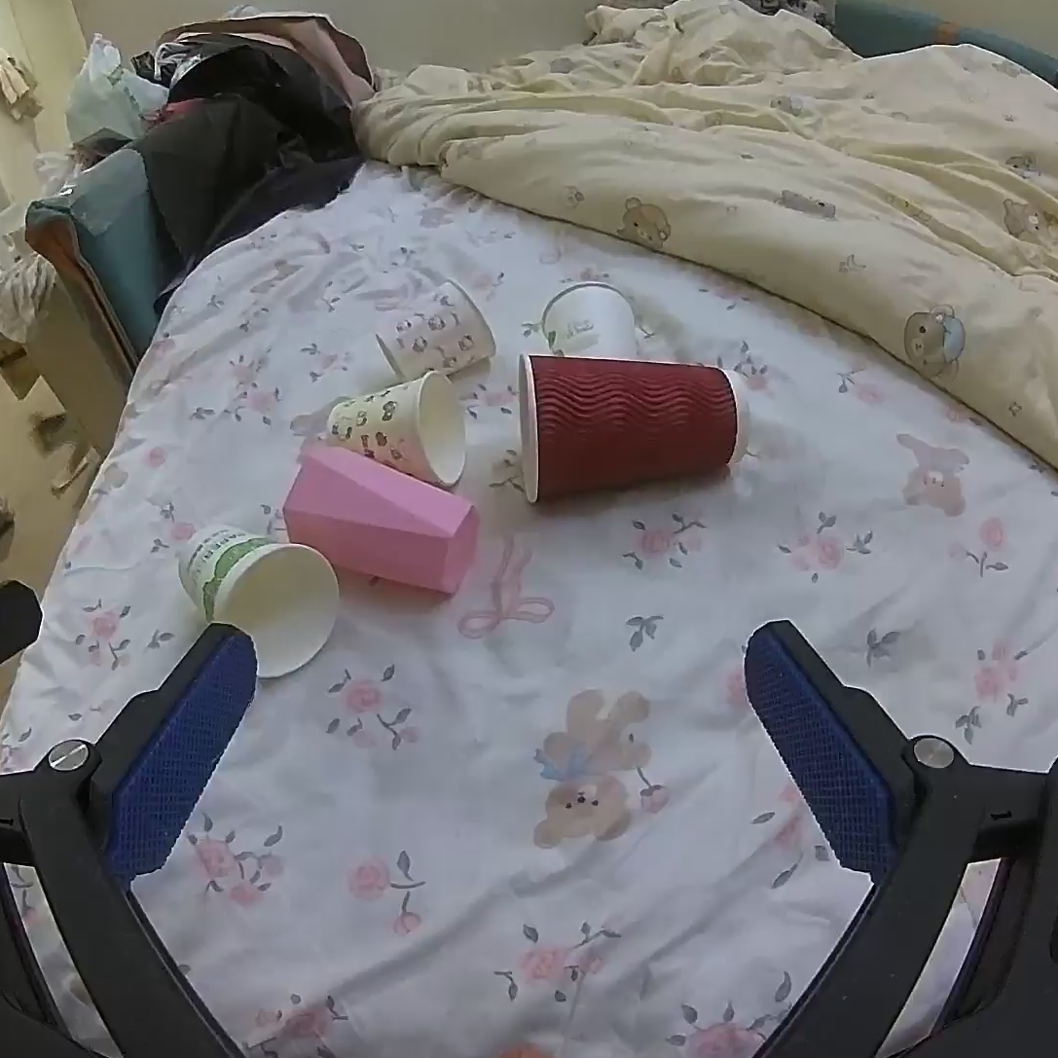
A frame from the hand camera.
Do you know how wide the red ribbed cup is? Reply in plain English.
I'd say 0.068m.
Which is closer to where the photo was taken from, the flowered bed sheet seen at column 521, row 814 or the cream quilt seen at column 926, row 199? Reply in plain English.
The closer one is the flowered bed sheet.
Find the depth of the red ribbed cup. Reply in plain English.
The red ribbed cup sits about 0.309m away.
